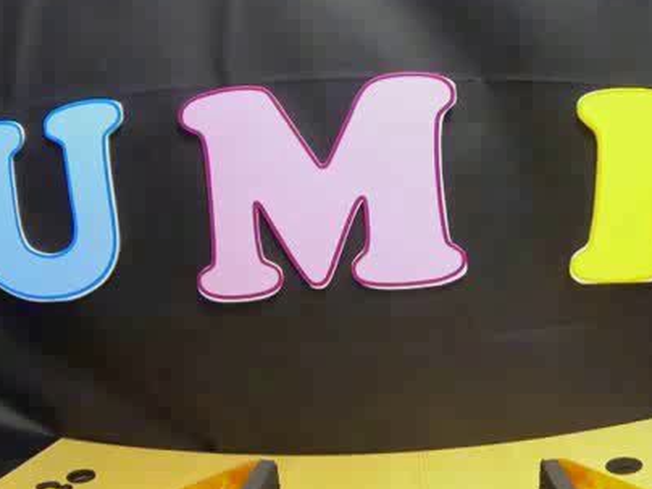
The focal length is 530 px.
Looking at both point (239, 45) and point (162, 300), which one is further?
point (162, 300)

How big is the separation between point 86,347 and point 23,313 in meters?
0.127

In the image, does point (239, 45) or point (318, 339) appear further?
point (318, 339)

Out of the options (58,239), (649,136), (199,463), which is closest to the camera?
(649,136)

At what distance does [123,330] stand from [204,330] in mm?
129

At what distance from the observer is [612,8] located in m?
0.566

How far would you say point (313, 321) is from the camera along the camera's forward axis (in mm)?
683

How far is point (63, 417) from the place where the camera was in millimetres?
785

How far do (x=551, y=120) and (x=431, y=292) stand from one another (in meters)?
0.300

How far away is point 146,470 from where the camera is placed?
736 mm

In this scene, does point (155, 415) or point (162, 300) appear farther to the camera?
point (155, 415)

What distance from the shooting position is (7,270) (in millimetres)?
690

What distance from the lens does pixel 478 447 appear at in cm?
70.5

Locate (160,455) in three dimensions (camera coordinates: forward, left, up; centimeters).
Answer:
(79.1, 29.4, -40.4)

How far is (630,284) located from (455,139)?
33.9 centimetres

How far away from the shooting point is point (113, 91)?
2.081 feet

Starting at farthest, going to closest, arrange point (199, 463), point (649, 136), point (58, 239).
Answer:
point (199, 463) → point (58, 239) → point (649, 136)

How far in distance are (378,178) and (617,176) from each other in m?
0.320

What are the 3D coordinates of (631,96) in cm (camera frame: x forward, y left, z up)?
(58.0, -40.2, 22.9)

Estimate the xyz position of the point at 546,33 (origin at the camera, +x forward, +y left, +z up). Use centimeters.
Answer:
(58.3, -27.9, 31.7)

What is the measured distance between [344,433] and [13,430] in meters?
0.627

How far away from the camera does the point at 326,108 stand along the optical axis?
0.622m

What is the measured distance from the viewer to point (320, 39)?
23.91 inches
